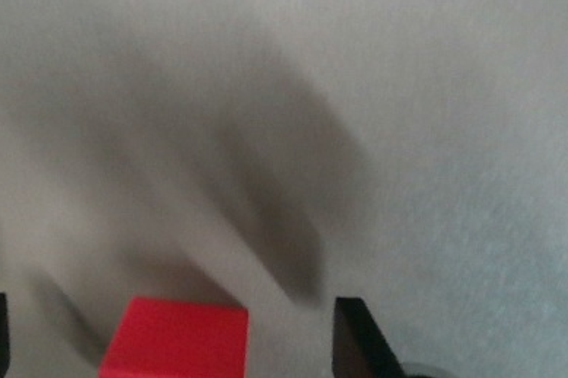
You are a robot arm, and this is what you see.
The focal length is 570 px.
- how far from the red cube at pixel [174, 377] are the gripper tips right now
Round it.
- 5 cm.
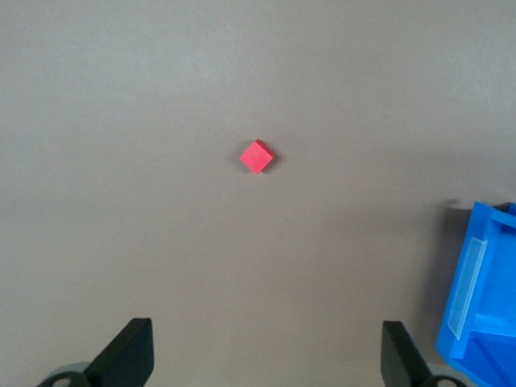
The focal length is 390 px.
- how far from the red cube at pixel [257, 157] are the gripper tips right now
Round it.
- 41 cm.
